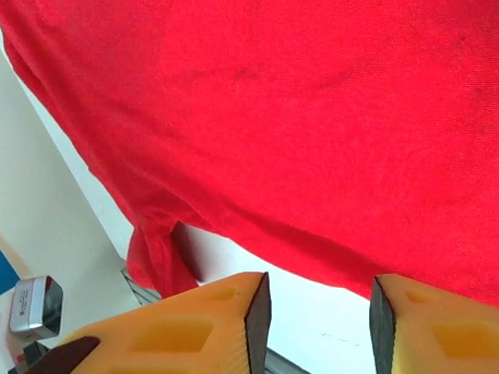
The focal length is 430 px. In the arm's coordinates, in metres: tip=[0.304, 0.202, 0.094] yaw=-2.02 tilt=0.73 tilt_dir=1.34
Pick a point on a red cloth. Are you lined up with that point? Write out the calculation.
Red cloth: at (358, 79)
Spot straight below the gripper: (478, 136)
Offset right in the picture ≈ -0.050 m
Offset up in the picture ≈ 0.005 m
Picture right, in the arm's axes = (cos(yaw), sin(yaw)) = (cos(-2.02), sin(-2.02)) = (-0.434, -0.901)
Picture up, in the arm's axes = (-sin(yaw), cos(yaw)) = (0.901, -0.434)
Move = offset right · picture right + offset up · picture up = -0.050 · (-0.434, -0.901) + 0.005 · (0.901, -0.434) = (0.026, 0.043) m
Goal = tip + move = (0.304, 0.202) + (0.026, 0.043) = (0.330, 0.245) m
Length of the move = √(0.026² + 0.043²) = 0.050 m
Lined up (within 0.02 m)? 0.050 ≥ 0.02, so no
